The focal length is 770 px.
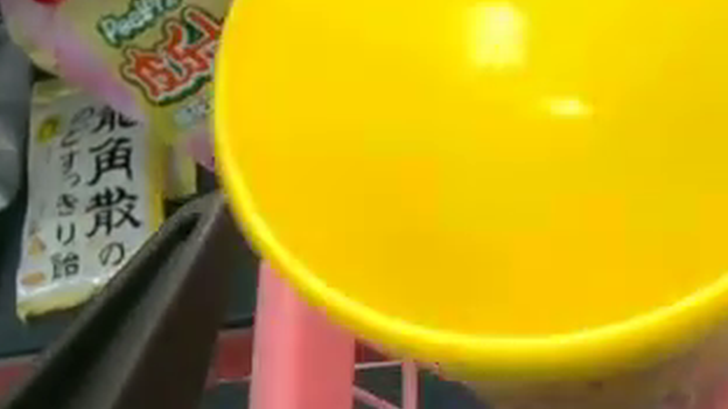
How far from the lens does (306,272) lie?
0.073 m

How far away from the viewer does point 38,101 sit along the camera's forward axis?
2.050 ft

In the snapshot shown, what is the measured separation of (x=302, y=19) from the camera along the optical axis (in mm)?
87

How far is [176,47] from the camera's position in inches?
15.17

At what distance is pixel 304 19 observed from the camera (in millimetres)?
87

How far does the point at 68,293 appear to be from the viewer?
541mm

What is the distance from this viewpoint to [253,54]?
0.085m

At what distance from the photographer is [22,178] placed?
0.641 meters

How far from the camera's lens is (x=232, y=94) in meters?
0.083
